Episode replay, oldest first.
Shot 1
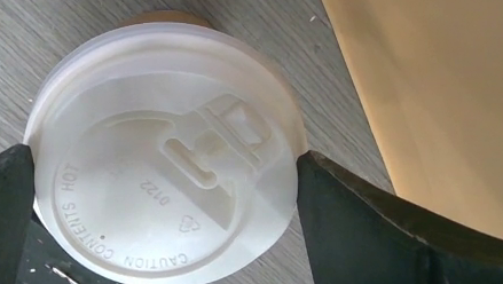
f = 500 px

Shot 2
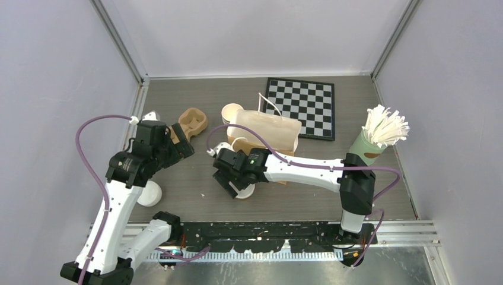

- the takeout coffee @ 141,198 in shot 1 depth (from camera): 14 cm
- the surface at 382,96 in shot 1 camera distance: 26 cm
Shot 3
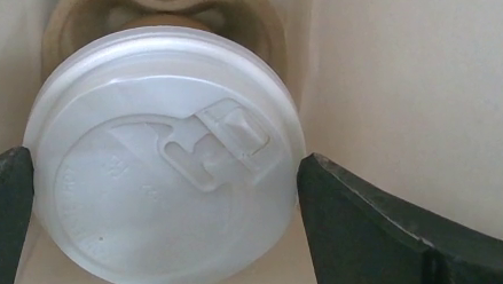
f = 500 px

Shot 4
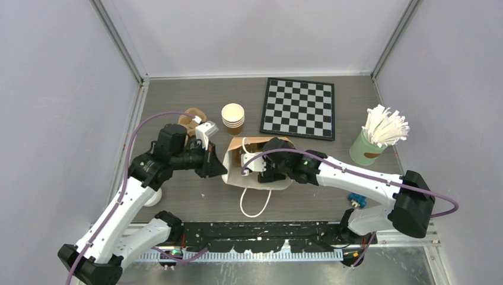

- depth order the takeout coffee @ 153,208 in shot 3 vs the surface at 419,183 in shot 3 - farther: the surface at 419,183 in shot 3
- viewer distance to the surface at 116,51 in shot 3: 13 cm
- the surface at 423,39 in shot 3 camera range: 15 cm
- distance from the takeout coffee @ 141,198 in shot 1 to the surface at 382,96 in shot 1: 15 cm
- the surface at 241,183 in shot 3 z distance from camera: 14 cm
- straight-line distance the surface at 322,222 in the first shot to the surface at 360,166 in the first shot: 16 cm
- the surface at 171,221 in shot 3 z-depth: 15 cm
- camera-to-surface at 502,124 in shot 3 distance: 15 cm
